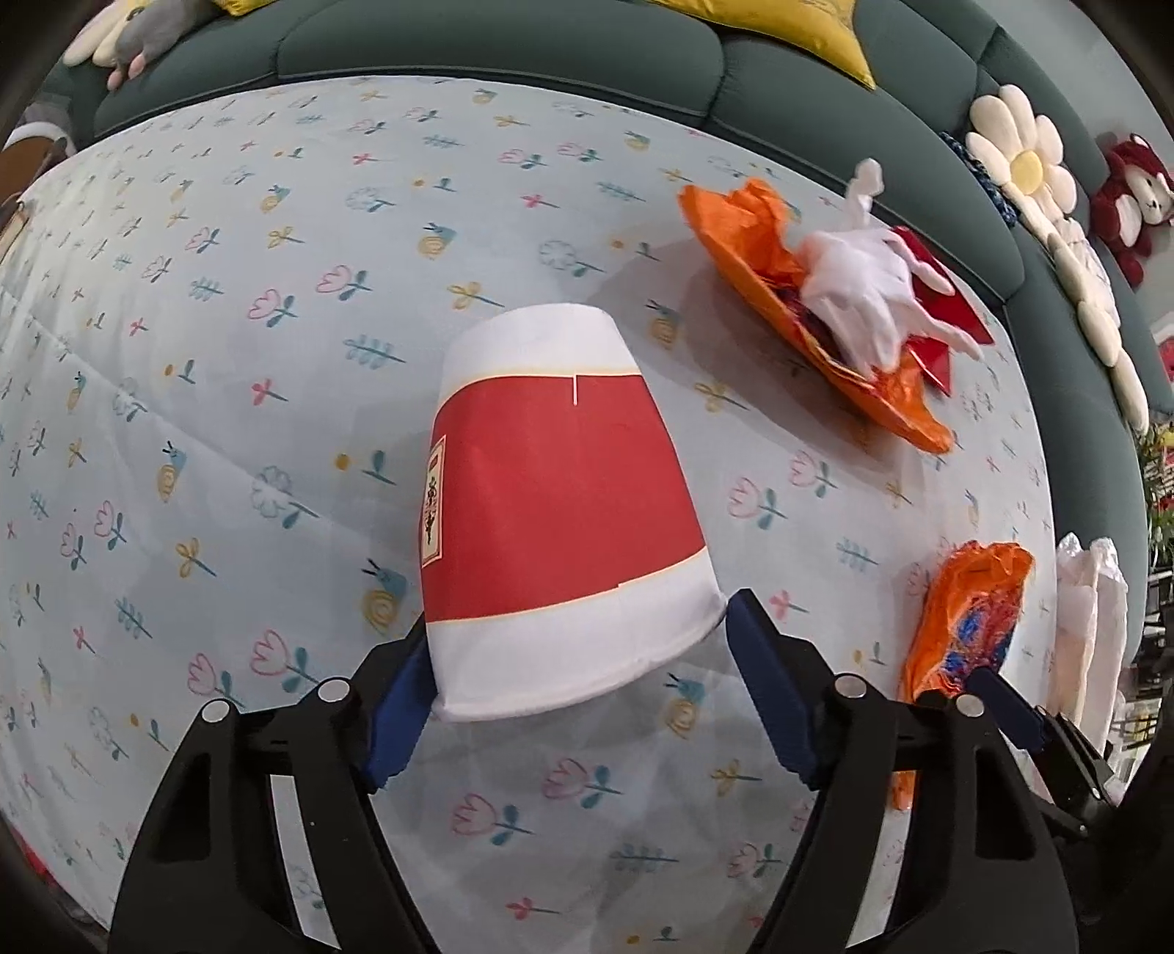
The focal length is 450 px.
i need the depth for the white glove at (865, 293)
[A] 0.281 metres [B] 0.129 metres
B
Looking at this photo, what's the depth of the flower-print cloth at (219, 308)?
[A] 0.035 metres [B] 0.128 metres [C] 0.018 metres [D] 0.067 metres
B
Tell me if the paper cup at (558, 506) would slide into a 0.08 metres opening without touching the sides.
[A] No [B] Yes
B
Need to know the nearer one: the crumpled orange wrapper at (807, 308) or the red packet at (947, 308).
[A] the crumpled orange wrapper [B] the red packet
A
